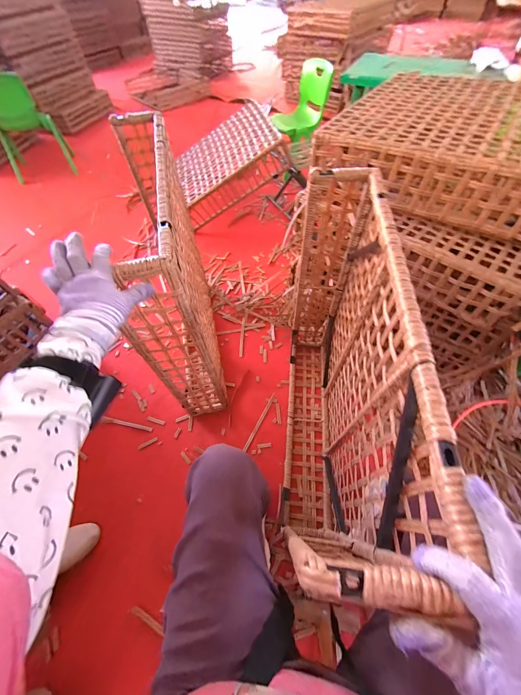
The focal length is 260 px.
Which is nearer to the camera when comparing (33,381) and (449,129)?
(33,381)

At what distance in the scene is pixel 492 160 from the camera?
52.2cm

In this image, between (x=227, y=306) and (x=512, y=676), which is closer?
(x=512, y=676)

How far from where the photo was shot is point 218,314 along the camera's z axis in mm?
1141

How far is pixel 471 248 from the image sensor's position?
0.620m

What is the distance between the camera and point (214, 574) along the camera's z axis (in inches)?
13.10

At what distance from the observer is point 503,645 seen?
0.152 m

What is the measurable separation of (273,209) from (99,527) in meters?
1.696

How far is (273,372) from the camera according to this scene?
3.202ft

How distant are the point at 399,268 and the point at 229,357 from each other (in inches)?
28.93

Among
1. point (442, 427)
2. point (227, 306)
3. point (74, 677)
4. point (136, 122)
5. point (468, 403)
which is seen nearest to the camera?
point (442, 427)

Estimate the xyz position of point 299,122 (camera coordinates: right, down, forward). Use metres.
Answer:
(0.260, -1.485, 1.700)

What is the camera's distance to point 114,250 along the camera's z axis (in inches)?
64.03

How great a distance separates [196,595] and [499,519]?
347 mm

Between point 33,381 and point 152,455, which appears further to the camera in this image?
point 152,455

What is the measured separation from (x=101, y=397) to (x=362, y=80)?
2304 millimetres

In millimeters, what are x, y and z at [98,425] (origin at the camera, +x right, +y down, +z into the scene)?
(-526, 252, 837)

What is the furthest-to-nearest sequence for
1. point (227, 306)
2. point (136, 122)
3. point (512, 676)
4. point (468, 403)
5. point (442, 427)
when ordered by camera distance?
1. point (227, 306)
2. point (468, 403)
3. point (136, 122)
4. point (442, 427)
5. point (512, 676)

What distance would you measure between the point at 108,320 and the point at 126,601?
774 millimetres

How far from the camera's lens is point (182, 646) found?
309 millimetres

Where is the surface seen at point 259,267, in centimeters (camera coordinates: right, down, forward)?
(-0.3, -40.0, 128.5)

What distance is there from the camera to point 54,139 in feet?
5.853

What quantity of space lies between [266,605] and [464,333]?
845mm
